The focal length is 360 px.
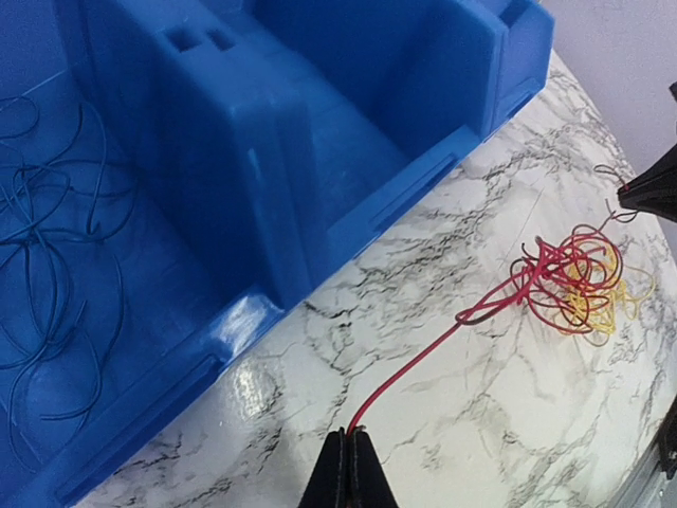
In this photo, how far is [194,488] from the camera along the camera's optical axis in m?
0.129

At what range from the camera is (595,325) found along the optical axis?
0.260 meters

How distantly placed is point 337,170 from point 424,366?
126mm

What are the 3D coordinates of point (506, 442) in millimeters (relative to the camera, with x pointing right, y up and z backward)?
(102, -115, -191)

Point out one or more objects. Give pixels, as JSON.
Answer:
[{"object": "red cable", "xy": [555, 277]}, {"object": "blue bin", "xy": [318, 159]}]

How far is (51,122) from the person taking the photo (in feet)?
0.503

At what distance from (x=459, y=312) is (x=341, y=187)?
105mm

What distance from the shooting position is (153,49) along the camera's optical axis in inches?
2.86

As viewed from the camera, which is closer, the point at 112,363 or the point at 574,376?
the point at 112,363

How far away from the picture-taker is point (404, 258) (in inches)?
8.32

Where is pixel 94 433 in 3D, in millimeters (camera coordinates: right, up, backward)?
(-75, -52, -80)

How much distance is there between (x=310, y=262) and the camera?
0.113 m

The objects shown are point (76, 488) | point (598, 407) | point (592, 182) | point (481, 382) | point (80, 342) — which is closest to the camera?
point (76, 488)

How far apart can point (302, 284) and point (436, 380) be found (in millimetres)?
117

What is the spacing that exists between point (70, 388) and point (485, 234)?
267 mm

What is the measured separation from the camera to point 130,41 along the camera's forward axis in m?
0.080

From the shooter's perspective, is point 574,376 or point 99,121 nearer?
point 99,121

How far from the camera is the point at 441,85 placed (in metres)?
0.185
